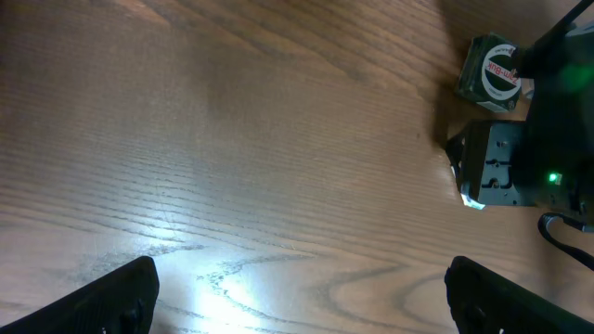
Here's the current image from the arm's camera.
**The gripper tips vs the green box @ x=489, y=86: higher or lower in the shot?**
lower

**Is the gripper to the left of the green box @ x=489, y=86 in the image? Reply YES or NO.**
YES

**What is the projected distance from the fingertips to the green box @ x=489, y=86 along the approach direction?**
9.6in

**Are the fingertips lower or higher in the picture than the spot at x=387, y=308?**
higher

